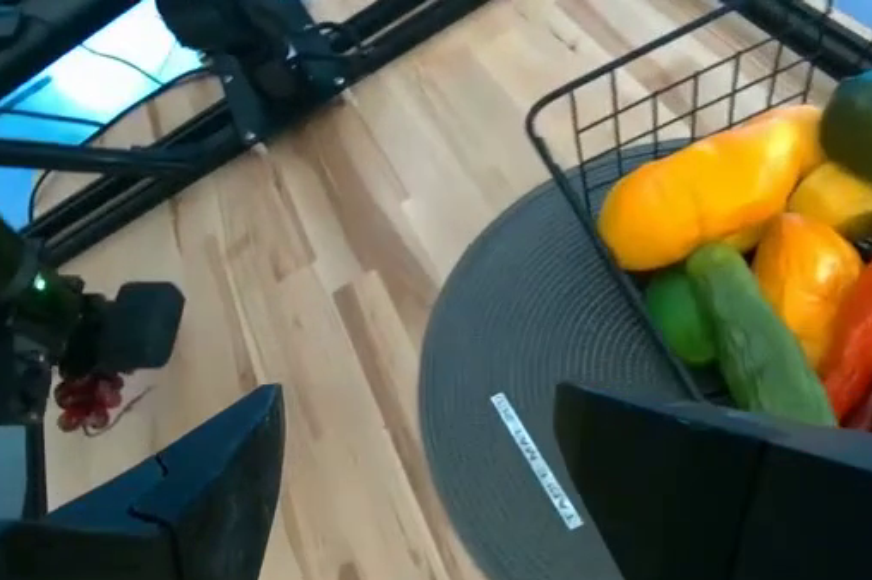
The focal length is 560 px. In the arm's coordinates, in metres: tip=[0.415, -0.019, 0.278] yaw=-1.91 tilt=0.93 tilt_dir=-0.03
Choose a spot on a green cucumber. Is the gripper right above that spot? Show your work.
Green cucumber: pixel (747, 335)
Where the gripper would land: (565, 553)
Gap right in the picture ≈ 0.110 m
Gap up in the picture ≈ 0.089 m
Picture right, in the arm's axes = (cos(yaw), sin(yaw)) = (cos(-1.91), sin(-1.91)) = (-0.333, -0.943)
Picture up, in the arm's axes = (-sin(yaw), cos(yaw)) = (0.943, -0.333)
Move = gap right × picture right + gap up × picture up = 0.110 × (-0.333, -0.943) + 0.089 × (0.943, -0.333) = (0.047, -0.133) m
New position = tip + move = (0.415, -0.019) + (0.047, -0.133) = (0.462, -0.152) m
Length of the move = √(0.047² + (-0.133)²) = 0.141 m
Lined up (within 0.02 m)? 0.141 ≥ 0.02, so no
